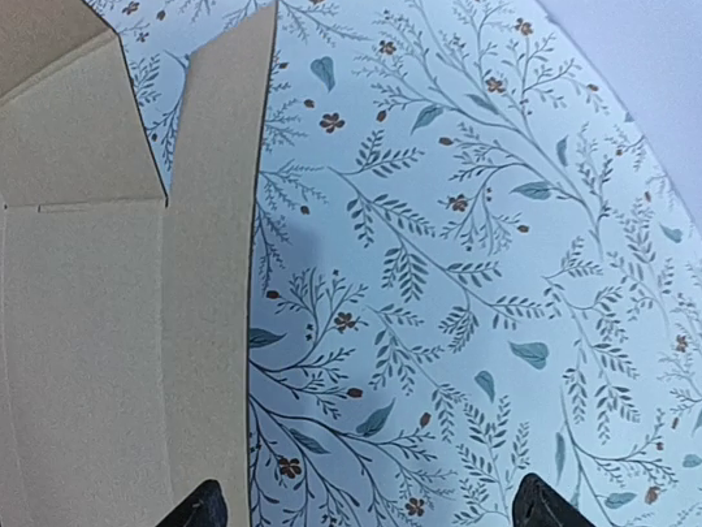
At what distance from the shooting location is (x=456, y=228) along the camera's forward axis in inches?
11.82

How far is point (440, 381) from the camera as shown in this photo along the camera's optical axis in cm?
28.4

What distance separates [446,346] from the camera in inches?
11.32

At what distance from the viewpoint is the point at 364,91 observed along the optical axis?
0.317m

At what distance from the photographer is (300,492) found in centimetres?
27.1

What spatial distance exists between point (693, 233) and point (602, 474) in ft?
0.707

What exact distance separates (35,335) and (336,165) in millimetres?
230

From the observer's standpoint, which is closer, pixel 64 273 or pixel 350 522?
pixel 64 273

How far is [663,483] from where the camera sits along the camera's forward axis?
26.9 centimetres

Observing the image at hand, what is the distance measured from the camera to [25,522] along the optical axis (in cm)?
23.4

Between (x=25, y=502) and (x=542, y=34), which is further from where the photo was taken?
(x=542, y=34)

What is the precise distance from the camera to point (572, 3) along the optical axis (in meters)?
0.303

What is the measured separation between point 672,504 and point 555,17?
44.0 cm

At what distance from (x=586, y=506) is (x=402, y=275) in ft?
0.751

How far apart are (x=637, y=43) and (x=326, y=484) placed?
400 millimetres

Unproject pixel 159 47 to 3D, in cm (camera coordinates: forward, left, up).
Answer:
(32.5, 16.4, 18.4)

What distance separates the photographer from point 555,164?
0.309 meters

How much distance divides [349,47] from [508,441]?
317 millimetres

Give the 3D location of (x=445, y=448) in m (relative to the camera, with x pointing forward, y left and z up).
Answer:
(0.277, -0.063, -0.124)

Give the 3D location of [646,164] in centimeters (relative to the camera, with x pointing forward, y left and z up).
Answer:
(31.1, -24.8, 8.5)
